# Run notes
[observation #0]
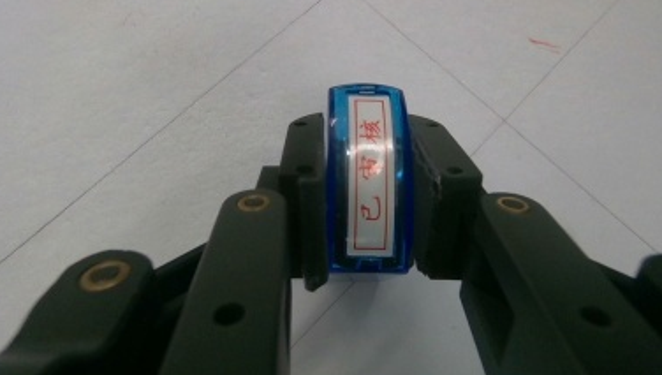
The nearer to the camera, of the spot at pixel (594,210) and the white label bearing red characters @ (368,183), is the white label bearing red characters @ (368,183).
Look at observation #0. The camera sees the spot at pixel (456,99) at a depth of 153 millimeters.
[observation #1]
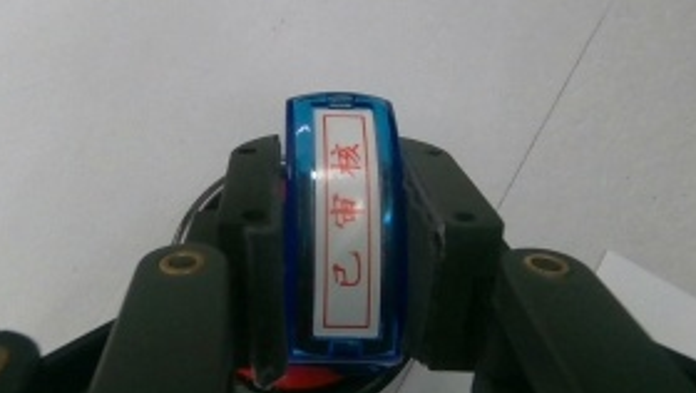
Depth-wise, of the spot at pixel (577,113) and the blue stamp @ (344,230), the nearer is the blue stamp @ (344,230).
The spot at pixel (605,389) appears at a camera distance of 58 millimeters.
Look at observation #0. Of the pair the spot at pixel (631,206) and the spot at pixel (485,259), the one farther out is the spot at pixel (631,206).
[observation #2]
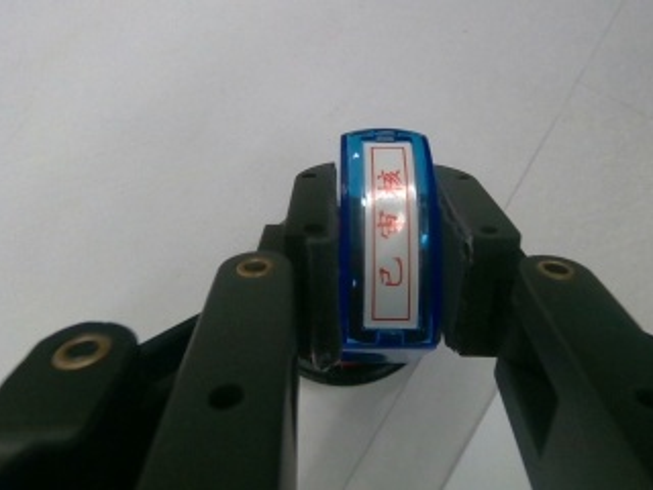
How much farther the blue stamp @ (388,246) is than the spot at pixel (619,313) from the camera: 33 millimeters.
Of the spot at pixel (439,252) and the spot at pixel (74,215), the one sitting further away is the spot at pixel (74,215).
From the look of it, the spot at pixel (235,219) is 182 millimeters from the camera.
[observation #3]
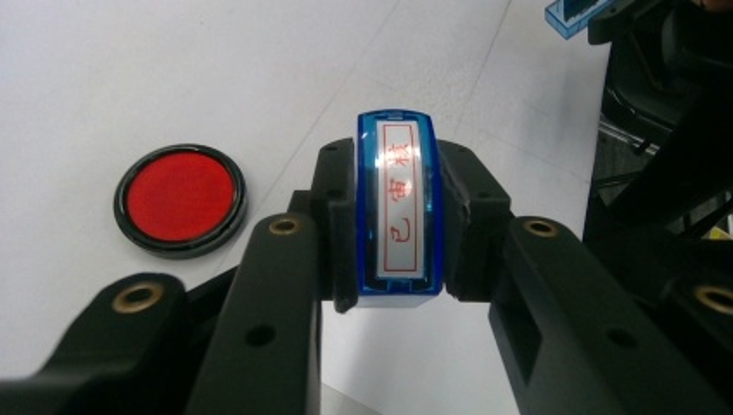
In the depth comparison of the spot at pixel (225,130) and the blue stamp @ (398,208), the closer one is the blue stamp @ (398,208).
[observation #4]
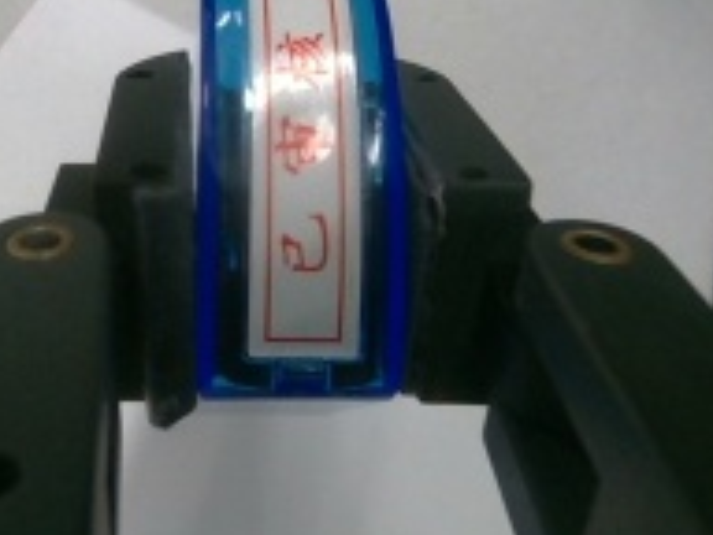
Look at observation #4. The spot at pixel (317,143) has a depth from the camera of 95 millimeters.
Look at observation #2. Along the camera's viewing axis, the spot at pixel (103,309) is 170 millimeters out.
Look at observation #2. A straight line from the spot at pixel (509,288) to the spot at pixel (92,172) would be 174 millimeters long.
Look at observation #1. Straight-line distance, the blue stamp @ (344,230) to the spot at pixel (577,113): 102 millimeters.
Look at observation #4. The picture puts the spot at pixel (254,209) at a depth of 94 millimeters.
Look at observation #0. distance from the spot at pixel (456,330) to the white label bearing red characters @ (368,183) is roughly 68 millimeters
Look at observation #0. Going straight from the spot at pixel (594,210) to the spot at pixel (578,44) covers 72 millimeters.
